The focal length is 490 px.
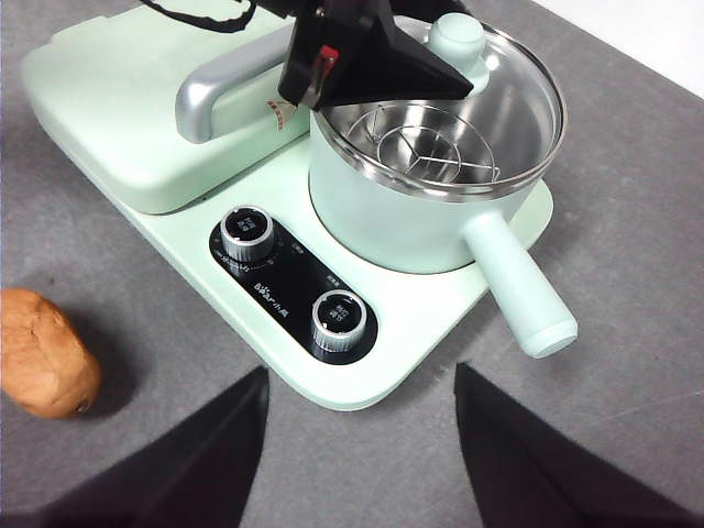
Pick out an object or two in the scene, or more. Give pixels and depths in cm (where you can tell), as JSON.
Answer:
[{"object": "lid", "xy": [518, 95], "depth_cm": 31.9}, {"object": "steel wire rack", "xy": [424, 143]}, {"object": "black panel", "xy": [287, 287], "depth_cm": 32.2}]

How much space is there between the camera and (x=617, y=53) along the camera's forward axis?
626mm

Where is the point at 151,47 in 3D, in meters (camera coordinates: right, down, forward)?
(-0.160, -0.164, 0.382)

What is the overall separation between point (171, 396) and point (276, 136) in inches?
7.81

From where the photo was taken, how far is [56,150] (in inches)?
17.05

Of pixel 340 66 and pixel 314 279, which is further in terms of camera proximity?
pixel 314 279

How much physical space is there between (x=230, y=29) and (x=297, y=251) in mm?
205

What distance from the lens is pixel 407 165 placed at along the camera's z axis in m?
0.362

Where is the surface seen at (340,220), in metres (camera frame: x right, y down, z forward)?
(-0.014, -0.028, 0.329)

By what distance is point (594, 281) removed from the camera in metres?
0.431

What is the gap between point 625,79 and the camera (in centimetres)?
59.7

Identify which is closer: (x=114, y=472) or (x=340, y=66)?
(x=114, y=472)

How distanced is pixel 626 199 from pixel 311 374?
1.220 ft

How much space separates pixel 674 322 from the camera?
0.419 metres

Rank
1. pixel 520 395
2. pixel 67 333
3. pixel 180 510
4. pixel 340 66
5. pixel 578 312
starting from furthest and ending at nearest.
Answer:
1. pixel 578 312
2. pixel 520 395
3. pixel 67 333
4. pixel 340 66
5. pixel 180 510

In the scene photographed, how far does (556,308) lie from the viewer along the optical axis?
0.262 m

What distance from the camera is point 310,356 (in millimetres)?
301

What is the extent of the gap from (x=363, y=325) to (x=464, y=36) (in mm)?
171
